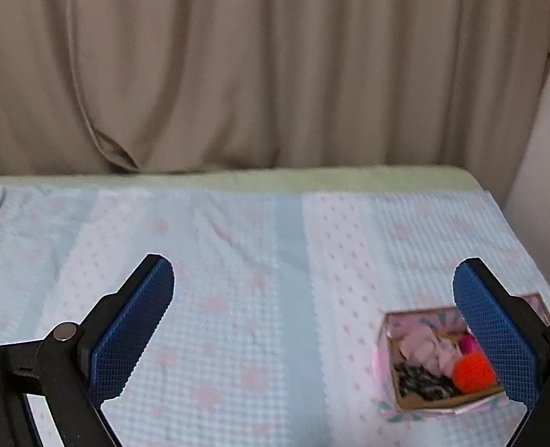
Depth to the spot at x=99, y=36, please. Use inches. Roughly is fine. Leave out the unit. 25
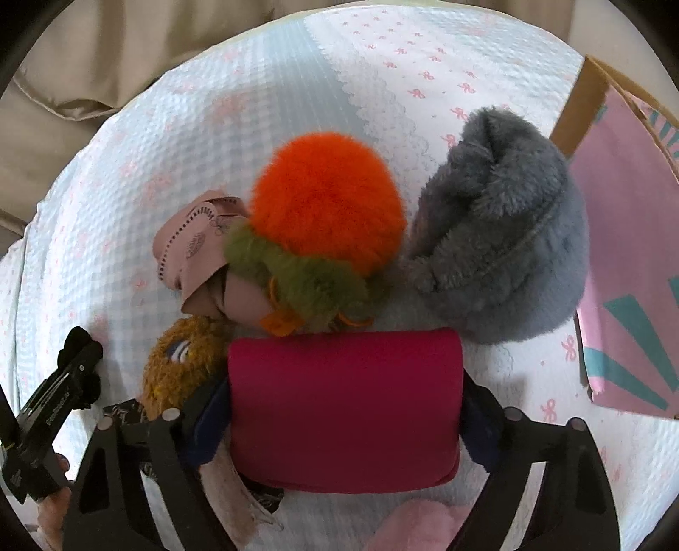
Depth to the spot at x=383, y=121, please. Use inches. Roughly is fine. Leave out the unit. 6
